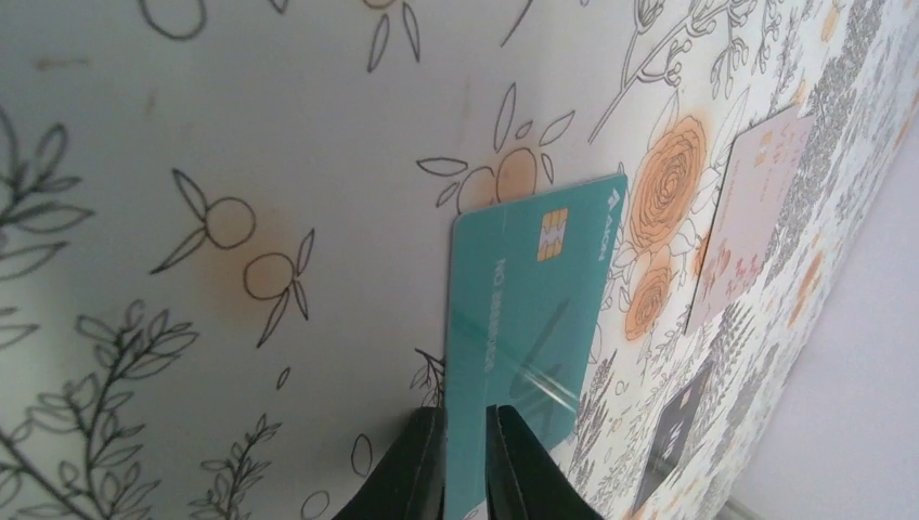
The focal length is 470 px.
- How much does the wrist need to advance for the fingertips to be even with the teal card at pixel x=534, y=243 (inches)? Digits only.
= 0.7
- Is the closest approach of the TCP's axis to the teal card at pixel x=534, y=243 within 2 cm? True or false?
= false
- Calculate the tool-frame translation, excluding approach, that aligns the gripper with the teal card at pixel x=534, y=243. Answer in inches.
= right by 0.5 / up by 1.3
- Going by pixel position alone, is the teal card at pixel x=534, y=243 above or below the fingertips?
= above
